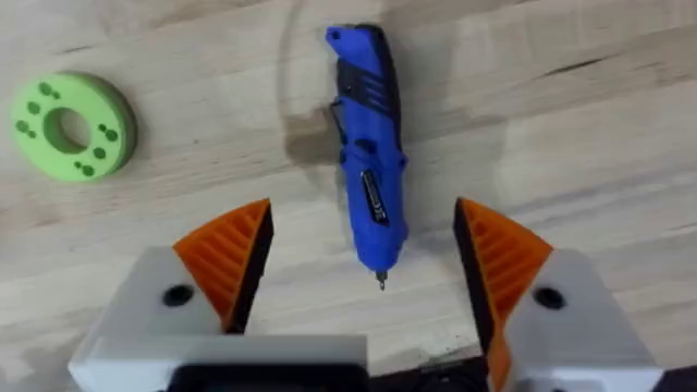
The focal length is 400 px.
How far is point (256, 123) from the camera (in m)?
0.340
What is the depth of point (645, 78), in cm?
33.5
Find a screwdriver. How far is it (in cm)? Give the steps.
Position in the image: (368, 163)
Opposite edges: (357, 25), (384, 282)
Size in pixels = sqrt((384 - 357)^2 + (282 - 25)^2) = 258 px
Real size: about 21.5 cm
Depth = focal length * real size / size in pixels = 400 * 21.5 / 258 = 33.3 cm
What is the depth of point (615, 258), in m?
0.389
